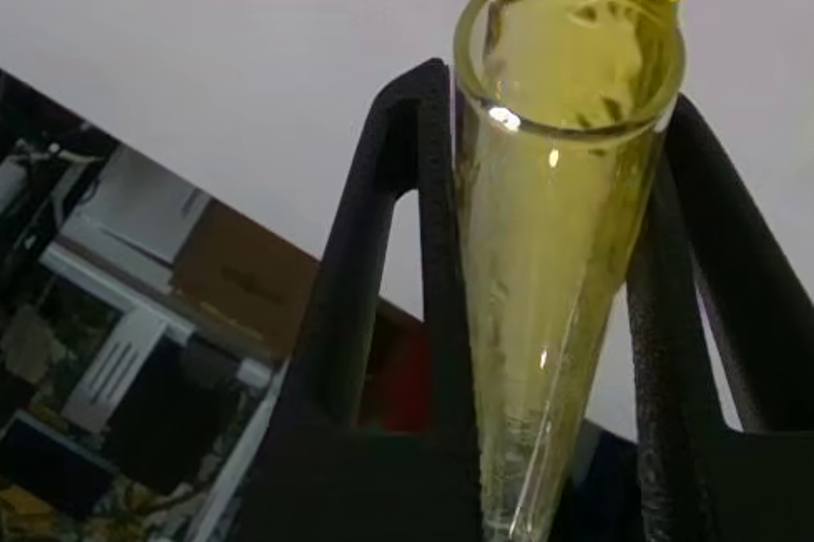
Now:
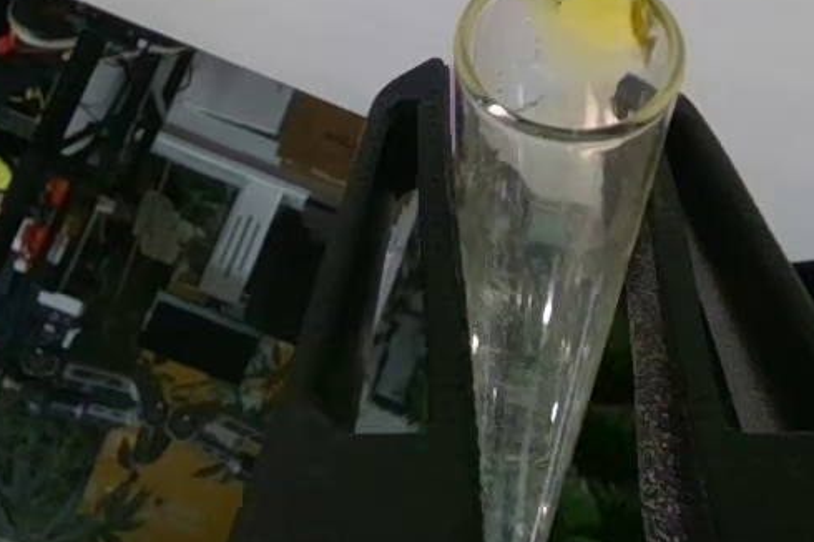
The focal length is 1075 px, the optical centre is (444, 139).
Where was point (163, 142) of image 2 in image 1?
[53, 253]
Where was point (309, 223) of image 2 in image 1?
[186, 361]
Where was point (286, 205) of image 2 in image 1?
[169, 337]
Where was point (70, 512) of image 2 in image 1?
out of view
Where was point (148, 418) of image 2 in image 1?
out of view
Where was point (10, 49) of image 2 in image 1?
out of view
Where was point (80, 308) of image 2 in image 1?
out of view
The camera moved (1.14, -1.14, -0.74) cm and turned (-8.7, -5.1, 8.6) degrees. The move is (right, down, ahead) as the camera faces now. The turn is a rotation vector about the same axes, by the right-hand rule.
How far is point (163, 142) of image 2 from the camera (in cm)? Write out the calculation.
Same point in image 1: (53, 253)
Lens distortion: small
With the camera's turn undone = (53, 253) rotated by (8.7, 5.1, -8.6) degrees = (169, 137)
Disparity in x = 169 - 163 = 6 px, too small to triangulate
Estimated depth ≈ 275.7 cm
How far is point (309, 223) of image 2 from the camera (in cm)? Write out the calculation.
Same point in image 1: (186, 361)
Lens distortion: small
With the camera's turn undone = (186, 361) rotated by (8.7, 5.1, -8.6) degrees = (312, 221)
Disparity in x = 312 - 309 = 3 px, too small to triangulate
Estimated depth ≈ 292.1 cm
